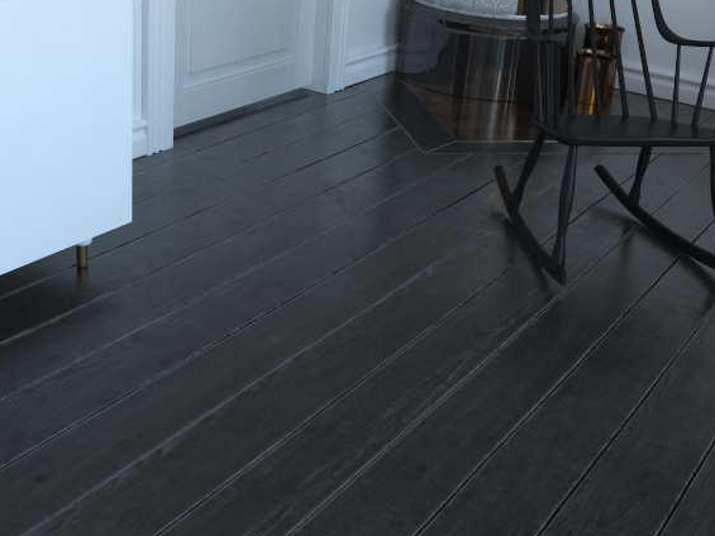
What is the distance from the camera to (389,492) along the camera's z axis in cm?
205

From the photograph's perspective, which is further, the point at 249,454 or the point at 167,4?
the point at 167,4

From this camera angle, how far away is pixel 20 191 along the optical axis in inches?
96.1

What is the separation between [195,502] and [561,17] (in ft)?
10.2

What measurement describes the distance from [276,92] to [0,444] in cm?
239

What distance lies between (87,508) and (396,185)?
71.1 inches

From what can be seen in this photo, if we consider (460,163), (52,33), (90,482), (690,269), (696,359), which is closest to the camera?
(90,482)

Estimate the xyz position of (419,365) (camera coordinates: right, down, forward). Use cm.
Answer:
(14, 22, 247)

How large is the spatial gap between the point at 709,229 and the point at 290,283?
1376 millimetres

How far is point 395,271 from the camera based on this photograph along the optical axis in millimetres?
2924

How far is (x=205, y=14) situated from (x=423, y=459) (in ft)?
6.95

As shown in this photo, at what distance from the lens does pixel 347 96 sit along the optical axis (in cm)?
441

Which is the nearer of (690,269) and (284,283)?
(284,283)

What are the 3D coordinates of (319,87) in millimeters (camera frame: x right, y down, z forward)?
(-151, -721, 4427)

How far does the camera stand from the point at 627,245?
126 inches

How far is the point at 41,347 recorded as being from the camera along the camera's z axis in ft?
7.97

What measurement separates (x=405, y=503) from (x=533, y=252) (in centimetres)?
122

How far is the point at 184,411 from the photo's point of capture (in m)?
2.25

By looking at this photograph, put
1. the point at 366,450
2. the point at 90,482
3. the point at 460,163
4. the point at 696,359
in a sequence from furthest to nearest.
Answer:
the point at 460,163 → the point at 696,359 → the point at 366,450 → the point at 90,482

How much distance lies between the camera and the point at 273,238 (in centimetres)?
306

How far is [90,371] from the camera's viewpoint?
2356 mm

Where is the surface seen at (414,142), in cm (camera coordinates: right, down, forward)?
(20, -45, 394)

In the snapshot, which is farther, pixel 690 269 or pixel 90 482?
pixel 690 269
